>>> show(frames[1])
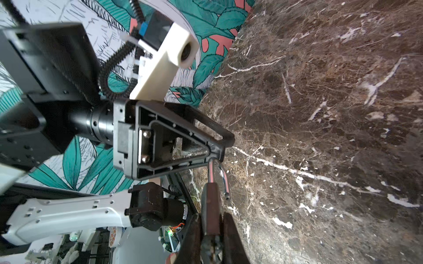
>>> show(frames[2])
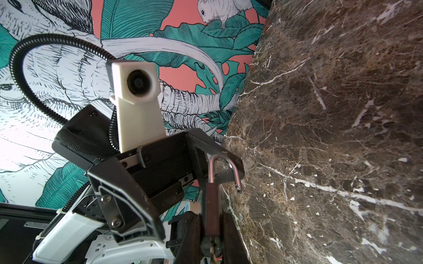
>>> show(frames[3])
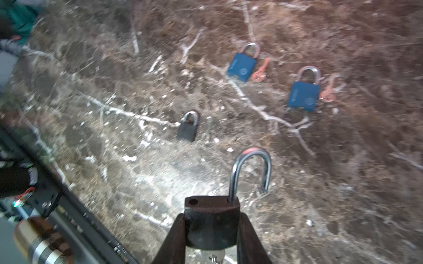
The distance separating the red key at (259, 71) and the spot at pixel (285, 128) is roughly 10 centimetres.
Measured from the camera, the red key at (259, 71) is 25 centimetres away.
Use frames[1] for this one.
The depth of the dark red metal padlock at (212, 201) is 9 centimetres.
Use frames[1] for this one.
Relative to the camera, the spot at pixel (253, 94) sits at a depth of 39 centimetres.
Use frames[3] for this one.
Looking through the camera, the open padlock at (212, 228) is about 8 centimetres away.
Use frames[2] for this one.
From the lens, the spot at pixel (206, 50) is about 58 centimetres away.
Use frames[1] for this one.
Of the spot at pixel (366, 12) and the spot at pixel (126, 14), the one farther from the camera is the spot at pixel (126, 14).
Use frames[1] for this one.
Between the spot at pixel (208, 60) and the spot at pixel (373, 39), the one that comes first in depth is the spot at pixel (373, 39).
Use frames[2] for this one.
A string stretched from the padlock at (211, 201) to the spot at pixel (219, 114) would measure 59 centimetres.
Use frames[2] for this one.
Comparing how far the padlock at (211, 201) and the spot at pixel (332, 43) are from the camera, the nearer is the padlock at (211, 201).
